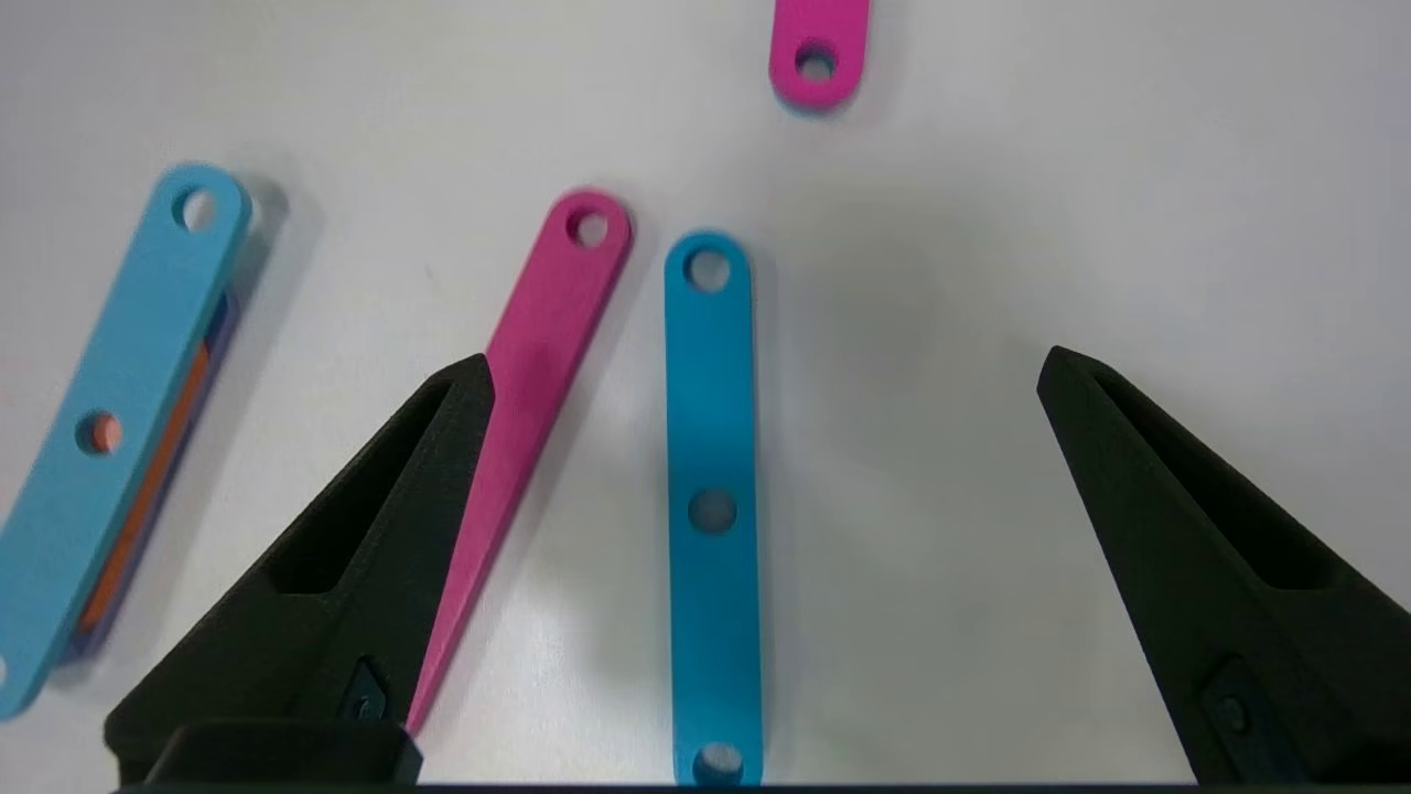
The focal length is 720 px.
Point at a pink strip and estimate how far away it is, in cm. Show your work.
Pixel: (806, 36)
Opposite edges: (771, 49), (864, 57)
Apparent size = √((864 − 771)² + (57 − 49)²) = 93 px
Real size ≈ 2.0 cm
Distance from the camera = focal length × real size / apparent size = 720 × 2.0 / 93 = 15.5 cm
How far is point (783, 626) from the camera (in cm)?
14.9
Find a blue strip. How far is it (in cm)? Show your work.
Pixel: (163, 296)
Opposite edges: (56, 420), (148, 461)
Apparent size = √((148 − 56)² + (461 − 420)²) = 101 px
Real size ≈ 2.1 cm
Distance from the camera = focal length × real size / apparent size = 720 × 2.1 / 101 = 15.0 cm
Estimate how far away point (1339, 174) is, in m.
0.16
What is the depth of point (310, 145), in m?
0.16
